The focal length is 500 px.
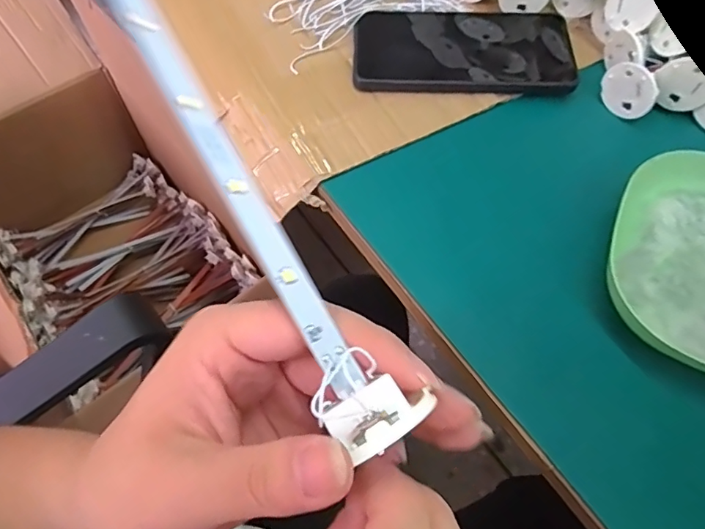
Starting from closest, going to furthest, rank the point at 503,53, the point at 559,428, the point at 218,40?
the point at 559,428
the point at 218,40
the point at 503,53

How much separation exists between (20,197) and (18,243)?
12.6cm

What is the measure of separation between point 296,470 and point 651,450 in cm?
23.0

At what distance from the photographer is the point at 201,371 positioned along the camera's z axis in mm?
162

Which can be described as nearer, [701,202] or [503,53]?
[701,202]

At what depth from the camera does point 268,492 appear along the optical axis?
0.131 metres

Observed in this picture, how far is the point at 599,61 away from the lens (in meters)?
0.391

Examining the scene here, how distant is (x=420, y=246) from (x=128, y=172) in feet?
3.354

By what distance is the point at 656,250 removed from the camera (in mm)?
310

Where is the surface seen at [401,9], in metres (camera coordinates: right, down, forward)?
(0.039, -0.203, 0.400)

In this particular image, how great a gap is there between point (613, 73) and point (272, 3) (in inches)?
10.62

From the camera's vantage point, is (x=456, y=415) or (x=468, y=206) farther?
(x=468, y=206)

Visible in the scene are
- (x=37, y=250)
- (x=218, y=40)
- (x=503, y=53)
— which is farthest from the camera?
(x=37, y=250)

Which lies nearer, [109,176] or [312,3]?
[312,3]

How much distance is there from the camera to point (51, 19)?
950 mm

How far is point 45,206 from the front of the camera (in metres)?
1.175

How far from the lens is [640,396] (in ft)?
0.926

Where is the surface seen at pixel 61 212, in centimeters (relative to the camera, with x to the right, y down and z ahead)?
(-68.9, -12.4, 119.2)

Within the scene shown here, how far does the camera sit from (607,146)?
0.359 metres

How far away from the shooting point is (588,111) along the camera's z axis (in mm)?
369

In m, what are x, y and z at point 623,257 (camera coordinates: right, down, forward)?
(0.168, -0.004, 0.311)

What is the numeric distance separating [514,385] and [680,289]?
0.370 feet
